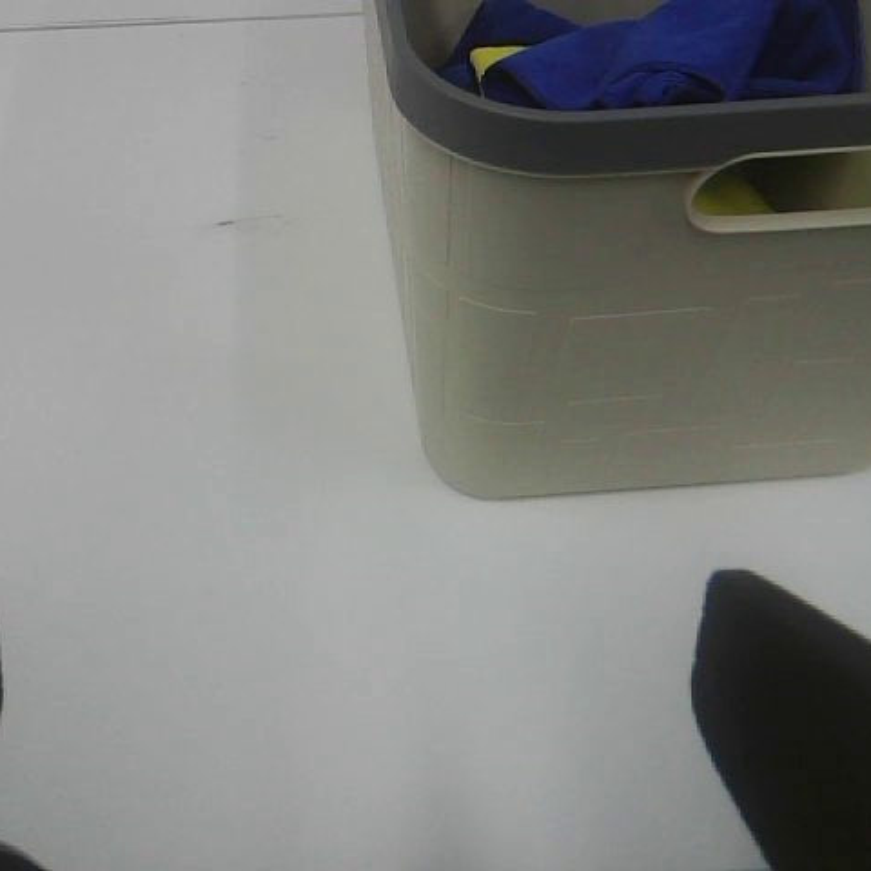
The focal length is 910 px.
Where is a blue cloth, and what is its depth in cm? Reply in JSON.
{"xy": [652, 44], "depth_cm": 41.7}
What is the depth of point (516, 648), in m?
0.374
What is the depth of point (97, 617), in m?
0.388
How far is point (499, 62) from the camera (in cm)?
46.8
